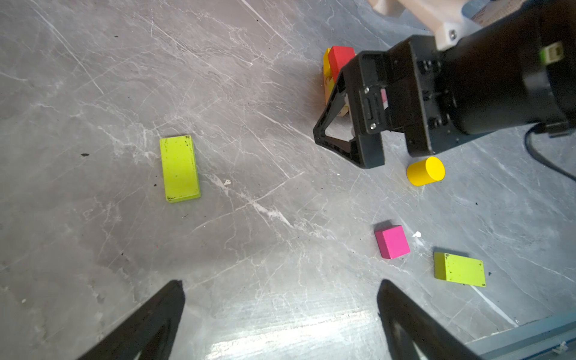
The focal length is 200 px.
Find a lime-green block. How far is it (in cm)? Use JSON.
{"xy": [177, 148], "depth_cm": 20.5}
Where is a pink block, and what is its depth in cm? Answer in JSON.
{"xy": [391, 238], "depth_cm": 23.6}
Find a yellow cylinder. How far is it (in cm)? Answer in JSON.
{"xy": [427, 171], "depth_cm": 25.4}
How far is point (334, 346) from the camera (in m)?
0.208
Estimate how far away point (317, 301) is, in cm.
21.4
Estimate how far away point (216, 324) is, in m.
0.189
